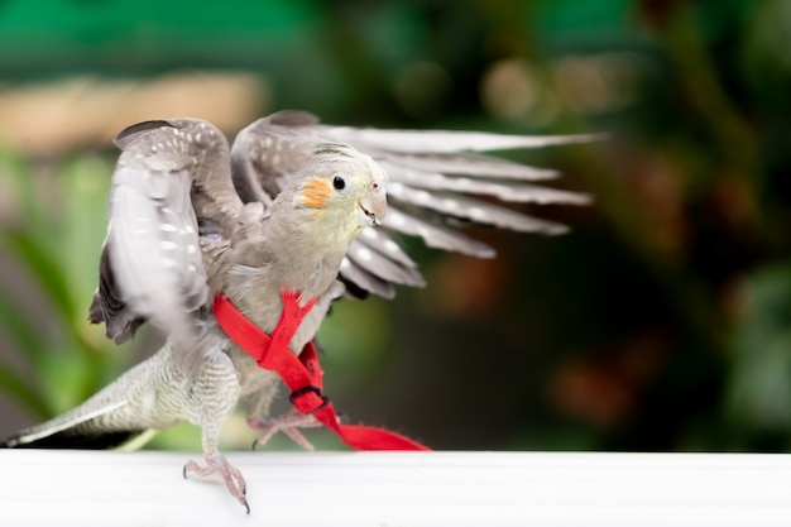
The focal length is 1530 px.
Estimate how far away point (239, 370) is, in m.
0.54
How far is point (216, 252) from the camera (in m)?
0.53
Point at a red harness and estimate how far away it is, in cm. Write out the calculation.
Position in the image: (300, 369)
Edges: (221, 293), (426, 448)
Span in pixels = sqrt((426 - 221)^2 + (448 - 293)^2) = 257 px
Real span: about 9.0 cm
Distance from the camera = focal length * real span / span in pixels = 1530 * 9.0 / 257 = 53.6 cm
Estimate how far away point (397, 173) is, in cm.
59.2
